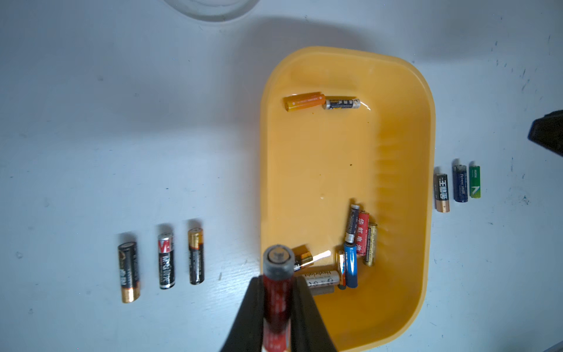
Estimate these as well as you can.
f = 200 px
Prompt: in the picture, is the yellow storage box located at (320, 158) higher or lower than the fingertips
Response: higher

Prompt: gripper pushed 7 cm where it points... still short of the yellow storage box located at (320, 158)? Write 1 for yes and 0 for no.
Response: 1

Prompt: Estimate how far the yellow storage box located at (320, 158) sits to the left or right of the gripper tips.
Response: 4.7 cm right

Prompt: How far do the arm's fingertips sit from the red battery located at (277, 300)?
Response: 1.5 cm

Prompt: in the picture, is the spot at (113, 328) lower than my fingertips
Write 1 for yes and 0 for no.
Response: 1

